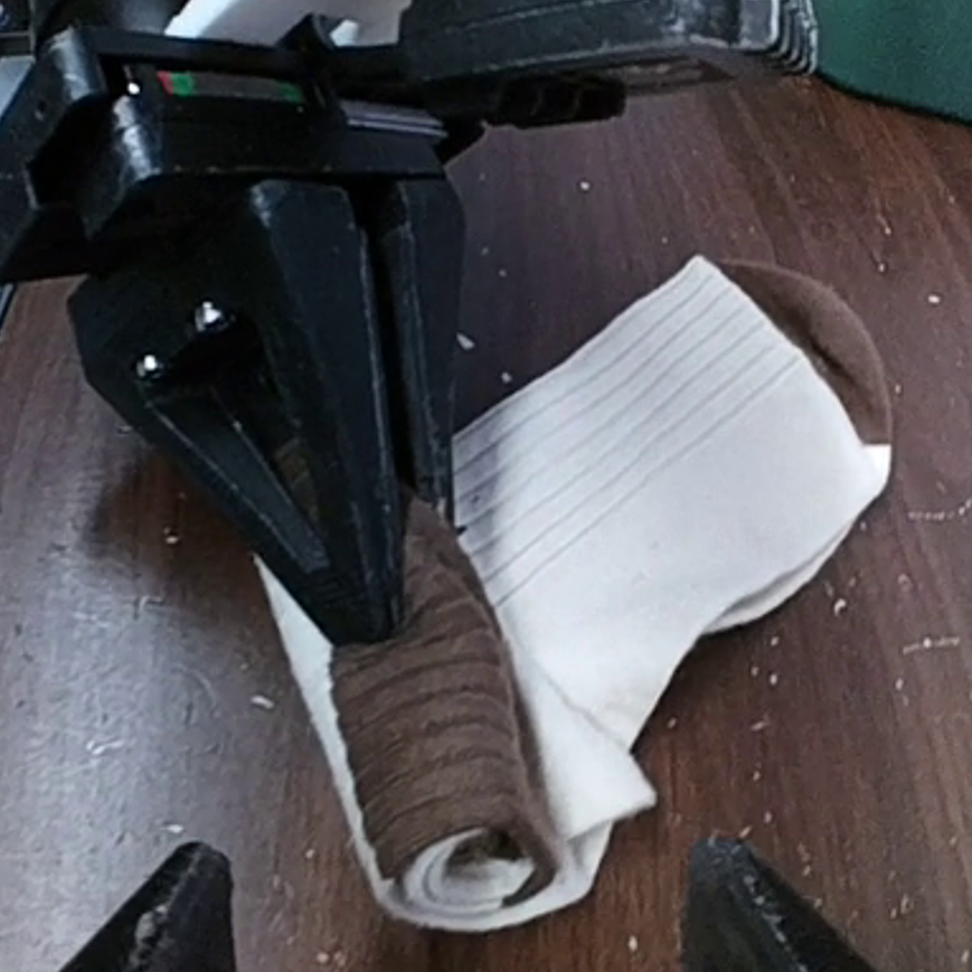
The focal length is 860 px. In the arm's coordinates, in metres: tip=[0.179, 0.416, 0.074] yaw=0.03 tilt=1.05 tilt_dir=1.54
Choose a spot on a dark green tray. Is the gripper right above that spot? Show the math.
Dark green tray: at (935, 26)
Spot straight below the gripper: (434, 914)
Gap right in the image ≈ 0.208 m
Gap up in the image ≈ 0.296 m
Image right, in the arm's axes = (cos(yaw), sin(yaw)) = (cos(0.03), sin(0.03)) = (1.000, 0.030)
Image up, in the arm's axes = (-sin(yaw), cos(yaw)) = (-0.030, 1.000)
Move = gap right × image right + gap up × image up = 0.208 × (1.000, 0.030) + 0.296 × (-0.030, 1.000) = (0.199, 0.302) m
Goal = tip + move = (0.179, 0.416) + (0.199, 0.302) = (0.378, 0.718) m
Length of the move = √(0.199² + 0.302²) = 0.362 m
Lined up (within 0.02 m)? 0.362 ≥ 0.02, so no
